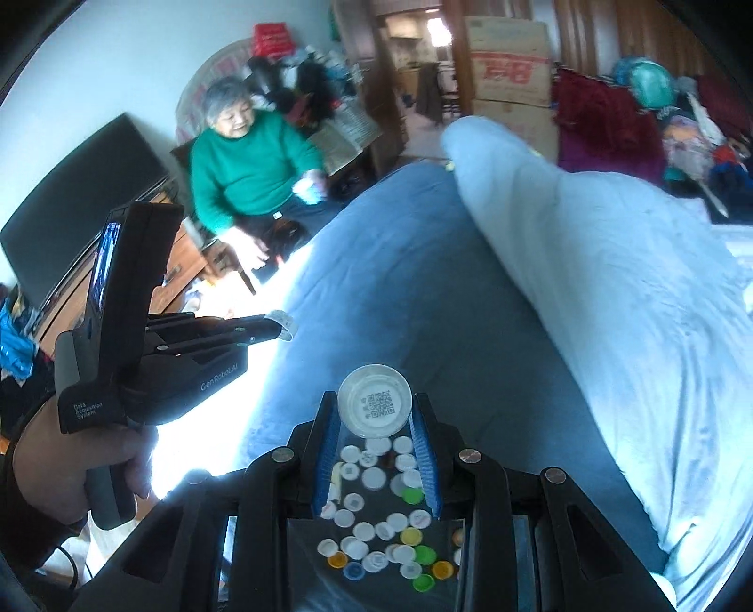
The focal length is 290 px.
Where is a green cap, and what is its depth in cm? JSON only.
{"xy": [424, 555], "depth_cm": 31.3}
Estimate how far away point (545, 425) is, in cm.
41.0
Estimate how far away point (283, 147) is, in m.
0.99
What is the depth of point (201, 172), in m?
0.89
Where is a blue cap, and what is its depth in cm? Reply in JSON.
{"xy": [354, 570], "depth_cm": 31.2}
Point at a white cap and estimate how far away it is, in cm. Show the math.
Pixel: (375, 398)
Opposite edges: (370, 365), (379, 437)
Apparent span = √((379 - 370)² + (437 - 365)²) = 73 px
True span ≈ 3.4 cm
Distance = focal length · true span / apparent span = 290 · 3.4 / 73 = 13.5 cm
